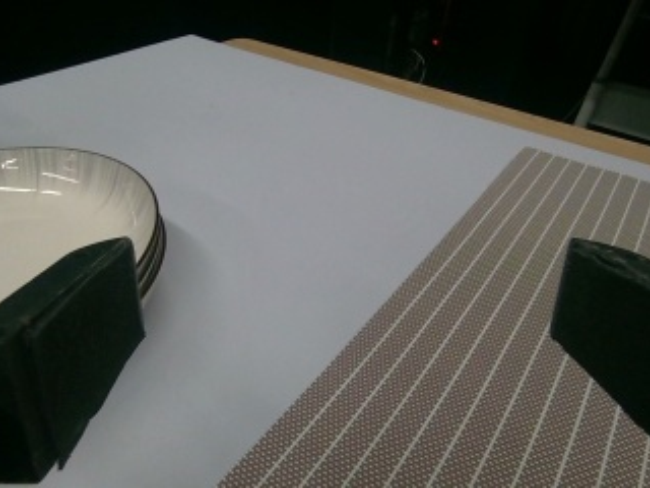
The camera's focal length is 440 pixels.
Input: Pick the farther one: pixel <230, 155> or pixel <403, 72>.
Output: pixel <403, 72>
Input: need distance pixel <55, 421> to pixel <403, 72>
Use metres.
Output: 2.030 m
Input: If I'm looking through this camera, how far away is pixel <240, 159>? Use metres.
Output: 0.360 m
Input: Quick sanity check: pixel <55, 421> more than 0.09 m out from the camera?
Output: no
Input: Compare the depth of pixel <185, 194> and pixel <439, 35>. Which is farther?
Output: pixel <439, 35>
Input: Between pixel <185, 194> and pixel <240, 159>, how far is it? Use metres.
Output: 0.063 m
